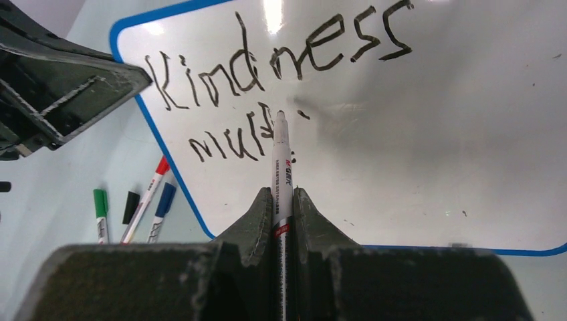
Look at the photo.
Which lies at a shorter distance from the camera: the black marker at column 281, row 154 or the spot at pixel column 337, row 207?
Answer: The black marker at column 281, row 154
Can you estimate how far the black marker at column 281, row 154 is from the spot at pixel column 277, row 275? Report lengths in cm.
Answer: 6.2 centimetres
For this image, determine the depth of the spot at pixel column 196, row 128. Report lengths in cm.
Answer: 21.5 centimetres
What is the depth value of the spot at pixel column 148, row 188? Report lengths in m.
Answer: 0.360 metres
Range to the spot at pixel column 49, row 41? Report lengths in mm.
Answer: 196 millimetres
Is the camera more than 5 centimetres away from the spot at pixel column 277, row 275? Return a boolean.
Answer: True
